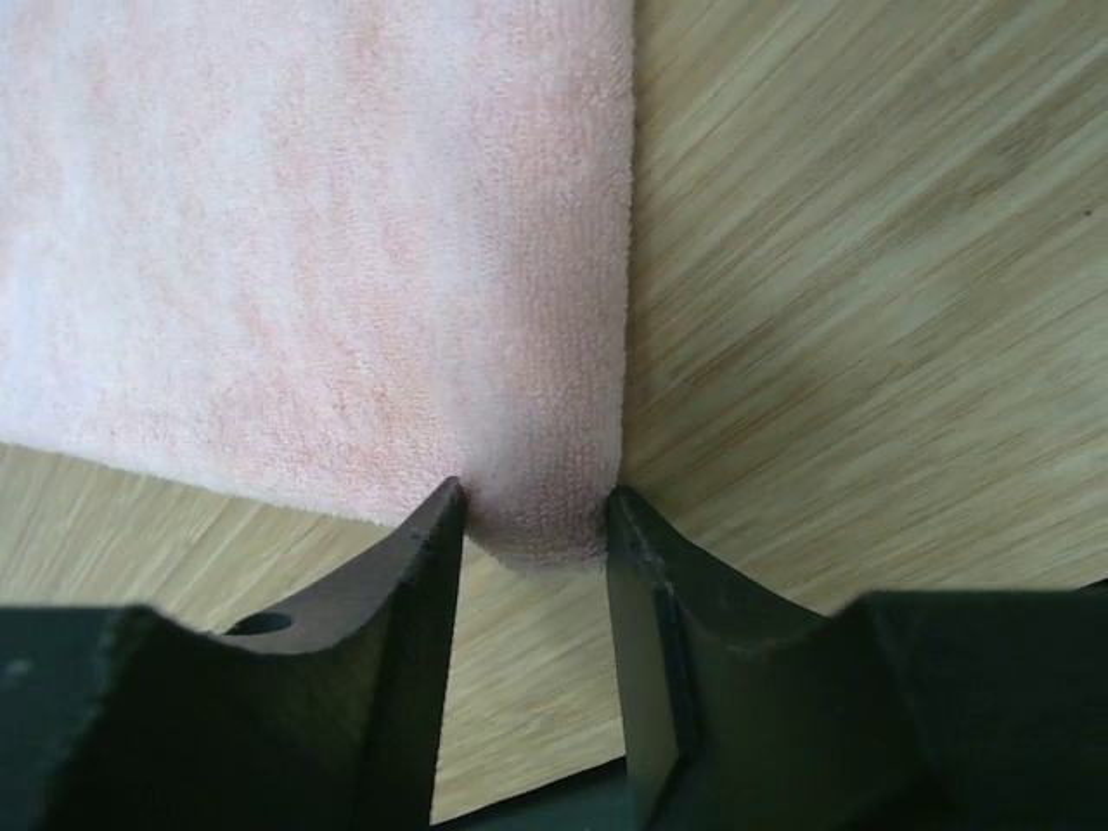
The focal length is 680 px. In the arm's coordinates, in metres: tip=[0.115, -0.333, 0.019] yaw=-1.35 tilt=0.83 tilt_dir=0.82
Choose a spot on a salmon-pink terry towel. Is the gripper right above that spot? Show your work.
Salmon-pink terry towel: pixel (314, 238)
Where the gripper would land: (540, 502)
Gap right in the picture ≈ -0.062 m
Gap up in the picture ≈ 0.057 m
Picture right, in the arm's axes = (cos(yaw), sin(yaw)) = (cos(-1.35), sin(-1.35)) = (0.219, -0.976)
Picture up, in the arm's axes = (-sin(yaw), cos(yaw)) = (0.976, 0.219)
Move = gap right × picture right + gap up × picture up = -0.062 × (0.219, -0.976) + 0.057 × (0.976, 0.219) = (0.042, 0.073) m
Target = tip + move = (0.115, -0.333) + (0.042, 0.073) = (0.157, -0.260) m
Distance to move = √(0.042² + 0.073²) = 0.084 m
Lined up (within 0.02 m)? 0.084 ≥ 0.02, so no
